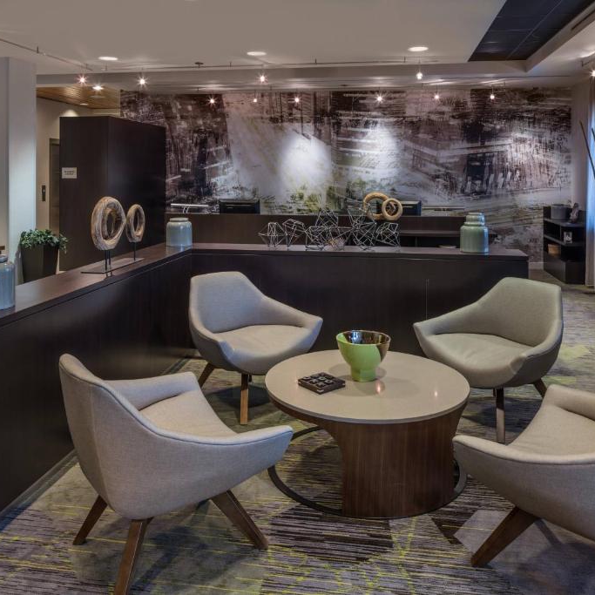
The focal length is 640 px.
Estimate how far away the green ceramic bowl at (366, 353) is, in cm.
293.2
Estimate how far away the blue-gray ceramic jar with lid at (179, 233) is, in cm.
507.4
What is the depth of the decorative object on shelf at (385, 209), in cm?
483.2
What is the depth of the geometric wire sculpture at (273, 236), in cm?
511.7
